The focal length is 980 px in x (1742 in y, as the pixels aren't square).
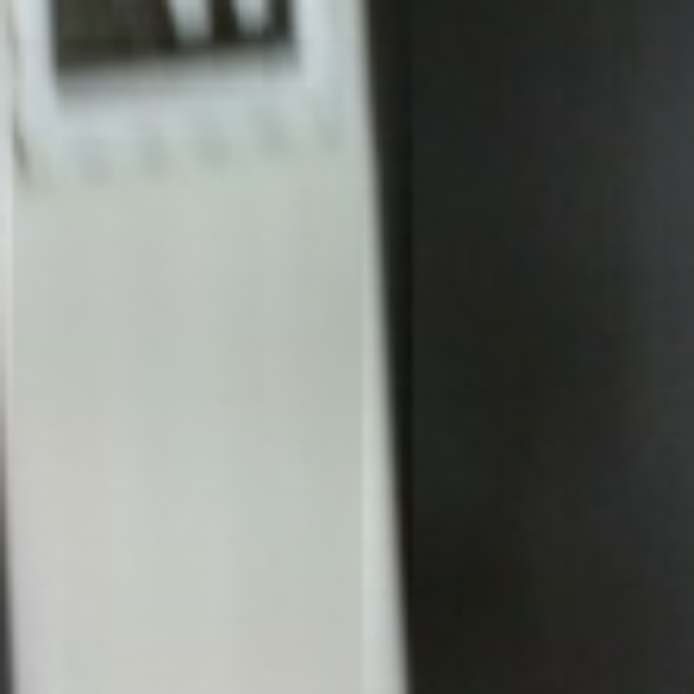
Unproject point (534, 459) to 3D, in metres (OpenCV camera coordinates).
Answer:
(0.020, 0.007, 0.111)

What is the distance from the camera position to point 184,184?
7.8 centimetres

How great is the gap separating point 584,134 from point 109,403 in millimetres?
57

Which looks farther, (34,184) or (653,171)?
(653,171)

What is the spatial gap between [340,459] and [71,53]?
2.8 centimetres

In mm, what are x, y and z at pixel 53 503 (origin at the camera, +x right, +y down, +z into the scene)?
(-24, 7, 78)

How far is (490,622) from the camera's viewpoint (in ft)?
0.365

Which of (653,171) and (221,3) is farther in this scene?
(653,171)

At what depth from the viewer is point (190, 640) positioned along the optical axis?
80 millimetres

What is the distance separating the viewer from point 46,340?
0.078m

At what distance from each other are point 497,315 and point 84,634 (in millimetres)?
51

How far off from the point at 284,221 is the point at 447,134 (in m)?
0.035

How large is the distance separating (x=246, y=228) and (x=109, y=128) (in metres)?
0.012

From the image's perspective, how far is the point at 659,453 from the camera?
11.3 cm

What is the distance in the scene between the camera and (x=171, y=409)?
0.079 meters

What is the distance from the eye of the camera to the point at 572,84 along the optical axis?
110 millimetres

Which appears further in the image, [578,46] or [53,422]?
[578,46]

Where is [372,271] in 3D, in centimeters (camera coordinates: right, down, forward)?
(0.2, -0.3, 8.0)

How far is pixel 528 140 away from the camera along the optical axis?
0.110 metres

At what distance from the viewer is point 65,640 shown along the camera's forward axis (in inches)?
3.11
